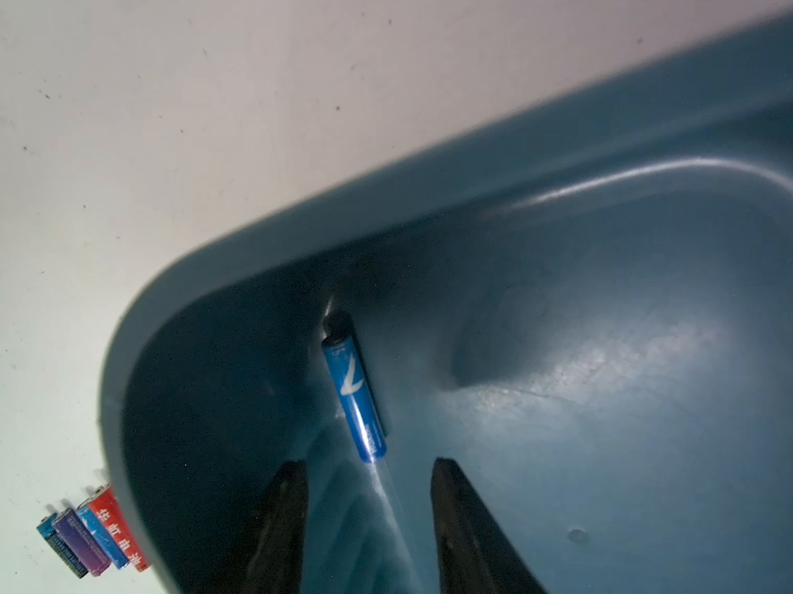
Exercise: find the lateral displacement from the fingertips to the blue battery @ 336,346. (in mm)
It comes to 12mm to the left.
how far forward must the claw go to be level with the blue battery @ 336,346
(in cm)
2.9cm ahead.
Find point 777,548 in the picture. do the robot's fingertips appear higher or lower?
In the picture, the robot's fingertips appear higher than point 777,548.
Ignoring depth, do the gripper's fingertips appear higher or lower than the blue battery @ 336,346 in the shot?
In the shot, the gripper's fingertips appear lower than the blue battery @ 336,346.
